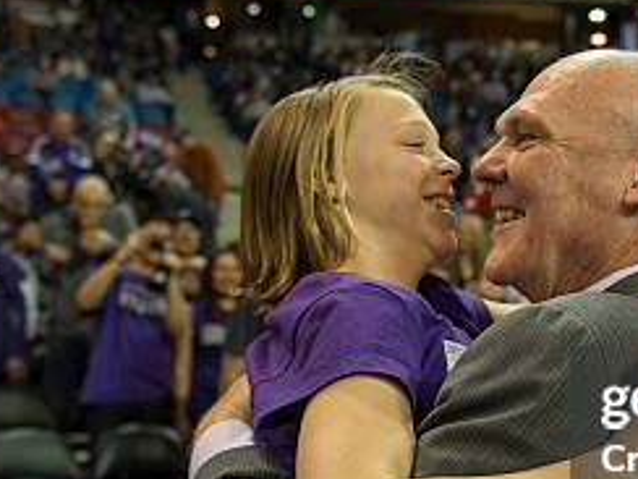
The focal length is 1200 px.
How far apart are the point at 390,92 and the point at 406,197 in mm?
122

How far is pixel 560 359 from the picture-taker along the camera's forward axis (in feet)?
3.15

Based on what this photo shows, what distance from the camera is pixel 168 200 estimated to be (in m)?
5.83

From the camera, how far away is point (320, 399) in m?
1.04

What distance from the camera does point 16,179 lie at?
888cm

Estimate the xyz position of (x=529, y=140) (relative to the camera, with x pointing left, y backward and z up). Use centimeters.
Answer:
(-20, -114, 10)

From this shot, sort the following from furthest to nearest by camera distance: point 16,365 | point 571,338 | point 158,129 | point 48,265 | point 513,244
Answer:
point 158,129, point 48,265, point 16,365, point 513,244, point 571,338

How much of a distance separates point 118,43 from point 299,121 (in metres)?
17.5

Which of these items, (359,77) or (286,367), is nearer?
(286,367)

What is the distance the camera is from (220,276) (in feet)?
18.6

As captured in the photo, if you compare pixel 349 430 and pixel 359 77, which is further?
pixel 359 77

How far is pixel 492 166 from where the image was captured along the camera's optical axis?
3.82 feet

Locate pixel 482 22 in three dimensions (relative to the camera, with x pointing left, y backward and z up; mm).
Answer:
(-2910, -21178, 3859)

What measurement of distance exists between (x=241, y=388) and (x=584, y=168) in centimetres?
44

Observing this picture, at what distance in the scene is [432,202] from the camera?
1.26m

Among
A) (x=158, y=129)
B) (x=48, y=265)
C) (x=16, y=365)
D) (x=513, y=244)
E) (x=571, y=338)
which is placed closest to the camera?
(x=571, y=338)

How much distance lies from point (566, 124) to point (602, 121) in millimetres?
35

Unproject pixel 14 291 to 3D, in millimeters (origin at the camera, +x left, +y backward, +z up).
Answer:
(1448, -5890, -251)

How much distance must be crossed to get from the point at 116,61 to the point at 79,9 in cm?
278

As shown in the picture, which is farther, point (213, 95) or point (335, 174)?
point (213, 95)

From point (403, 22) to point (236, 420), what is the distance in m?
22.1

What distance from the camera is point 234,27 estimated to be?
63.2ft

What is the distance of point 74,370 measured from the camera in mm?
6002
